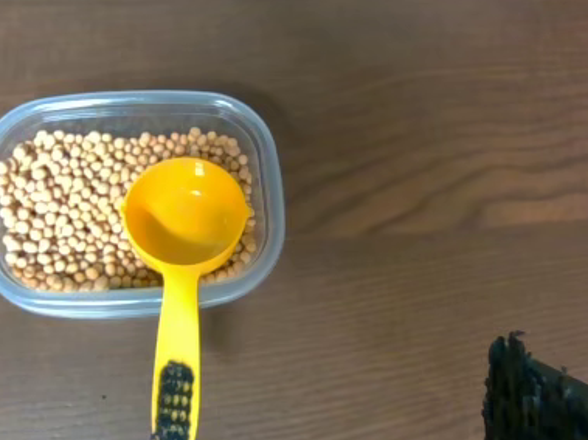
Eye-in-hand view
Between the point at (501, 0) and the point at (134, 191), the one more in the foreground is the point at (134, 191).
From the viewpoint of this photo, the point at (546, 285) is 37 cm away.
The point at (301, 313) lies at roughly 33 cm from the camera.
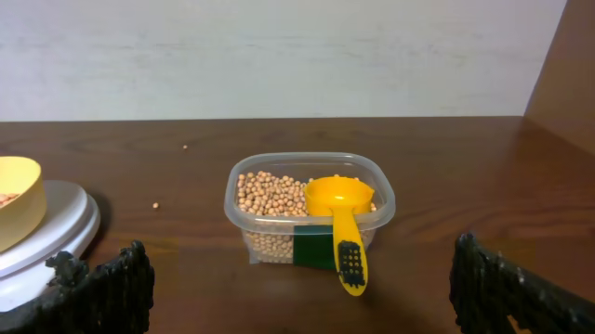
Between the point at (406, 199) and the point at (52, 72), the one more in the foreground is the point at (406, 199).
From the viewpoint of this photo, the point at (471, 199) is 39 cm away.
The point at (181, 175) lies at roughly 44 cm from the camera.
